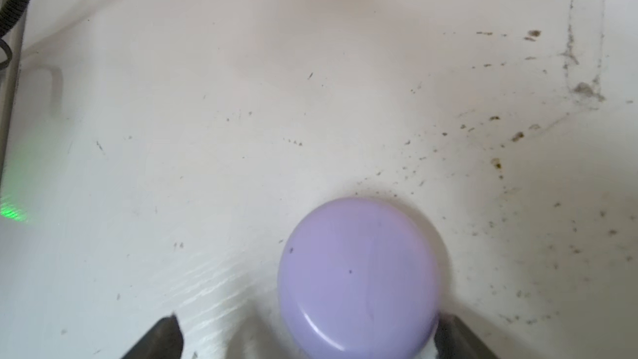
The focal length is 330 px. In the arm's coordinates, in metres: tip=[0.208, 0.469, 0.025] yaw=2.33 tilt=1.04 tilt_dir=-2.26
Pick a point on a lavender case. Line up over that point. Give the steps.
Lavender case: pixel (359, 287)
Going straight down, the gripper lands at: (303, 335)
Error right in the picture ≈ 0.017 m
Error up in the picture ≈ 0.011 m
Picture right, in the arm's axes = (cos(yaw), sin(yaw)) = (cos(2.33), sin(2.33)) = (-0.688, 0.725)
Picture up, in the arm's axes = (-sin(yaw), cos(yaw)) = (-0.725, -0.688)
Move = error right * picture right + error up * picture up = 0.017 * (-0.688, 0.725) + 0.011 * (-0.725, -0.688) = (-0.020, 0.005) m
New position = tip + move = (0.208, 0.469) + (-0.020, 0.005) = (0.188, 0.474) m
Distance to move = sqrt((-0.020)^2 + 0.005^2) = 0.021 m
Lined up before moving (within 0.02 m)? 0.021 >= 0.02, so no
